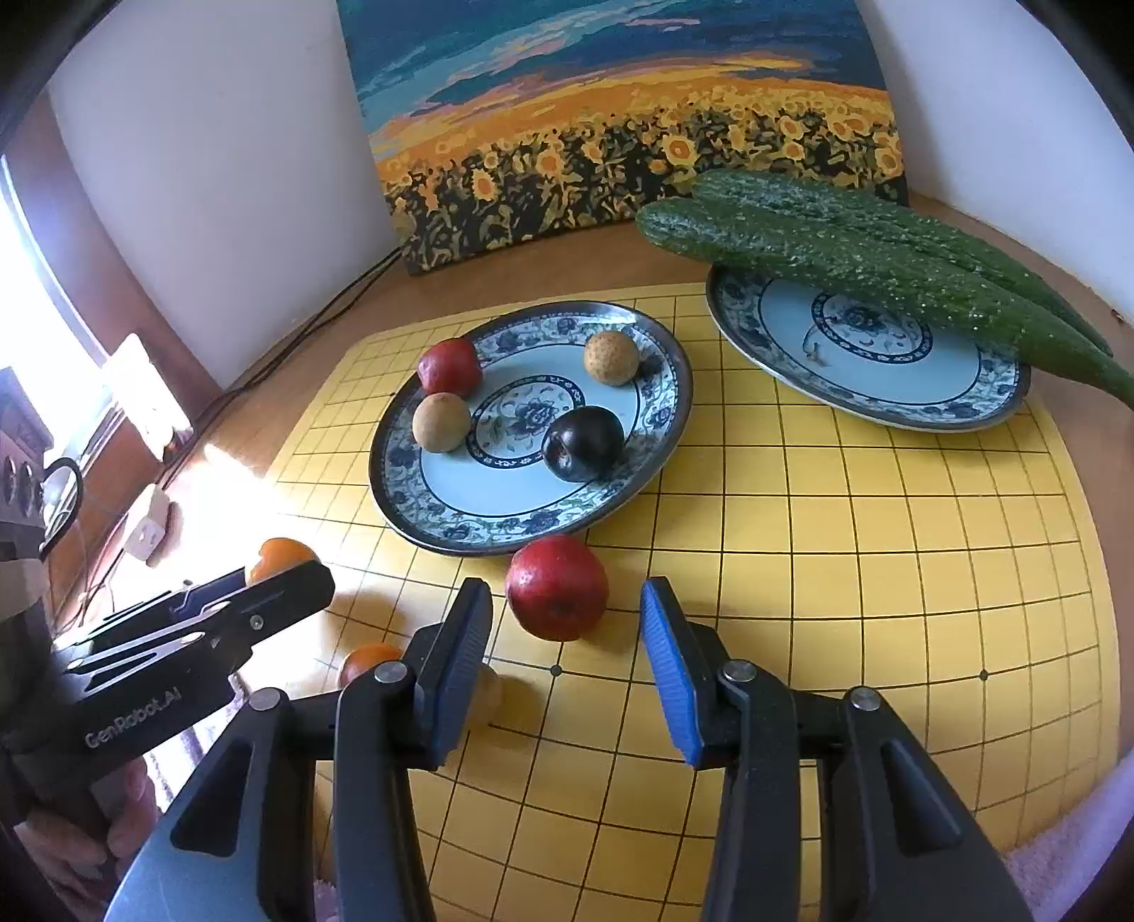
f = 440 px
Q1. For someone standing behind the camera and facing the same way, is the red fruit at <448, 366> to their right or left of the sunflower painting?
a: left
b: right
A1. a

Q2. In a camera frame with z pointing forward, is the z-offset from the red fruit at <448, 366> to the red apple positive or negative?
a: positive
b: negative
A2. b

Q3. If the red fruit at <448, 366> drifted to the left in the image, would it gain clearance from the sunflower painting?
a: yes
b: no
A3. a

